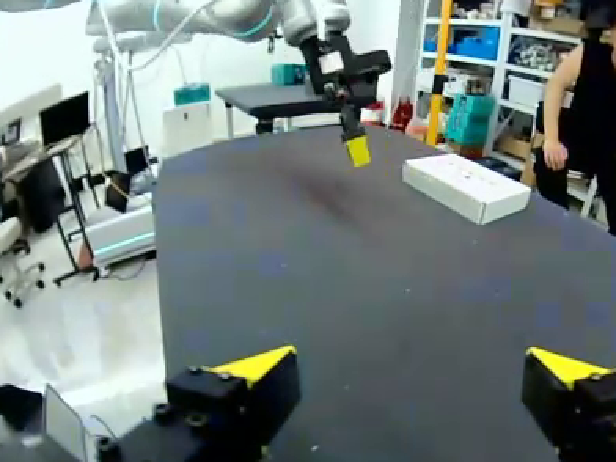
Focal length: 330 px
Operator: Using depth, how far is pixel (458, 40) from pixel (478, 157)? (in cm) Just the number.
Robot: 144
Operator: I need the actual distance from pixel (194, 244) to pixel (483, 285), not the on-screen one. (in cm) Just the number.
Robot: 39
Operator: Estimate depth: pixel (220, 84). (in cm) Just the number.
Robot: 289
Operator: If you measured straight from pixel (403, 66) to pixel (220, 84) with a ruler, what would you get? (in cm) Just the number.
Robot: 207
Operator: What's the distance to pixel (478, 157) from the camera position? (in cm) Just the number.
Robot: 273
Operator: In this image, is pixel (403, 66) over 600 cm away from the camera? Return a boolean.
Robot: False
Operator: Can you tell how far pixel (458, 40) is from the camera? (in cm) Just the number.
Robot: 290
